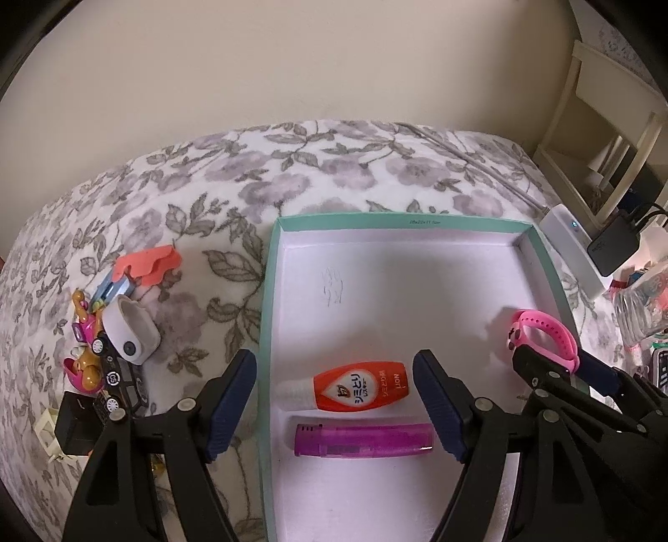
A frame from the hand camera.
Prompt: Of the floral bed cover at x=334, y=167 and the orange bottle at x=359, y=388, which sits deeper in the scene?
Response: The floral bed cover.

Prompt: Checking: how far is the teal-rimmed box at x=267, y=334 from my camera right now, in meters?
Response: Somewhere near 0.141 m.

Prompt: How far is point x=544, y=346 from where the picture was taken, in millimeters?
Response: The depth is 151 mm.

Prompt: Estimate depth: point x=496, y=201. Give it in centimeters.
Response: That's 23.4 cm.

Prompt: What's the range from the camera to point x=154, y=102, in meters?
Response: The camera is 0.249 m from point x=154, y=102.

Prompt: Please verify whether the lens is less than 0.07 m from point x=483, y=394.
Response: No.

